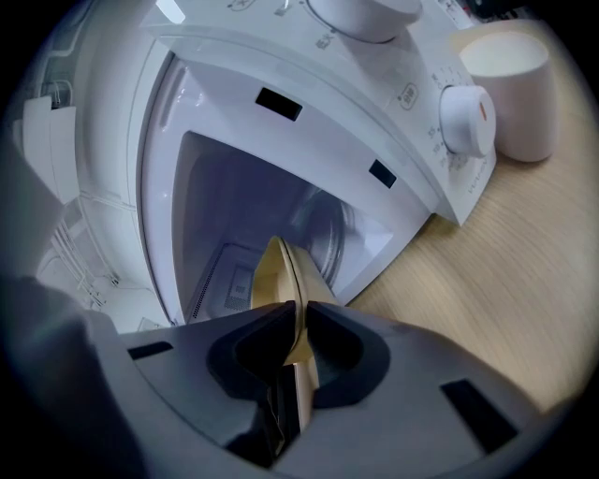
distance camera pixel (404,150)
Reply in plain English.
=> Depth: 6.4 centimeters.
What depth would a depth sensor at the camera report for pixel (198,309)? Reply in plain English.
=> 21.8 centimeters or so.
Say how far pixel (253,123) is from pixel (249,138). Reply in plain English.
=> ~0.9 centimeters
What's the camera's distance to pixel (404,145)? Reply in plain English.
=> Pixel (404,145) sits about 6.1 centimeters away.
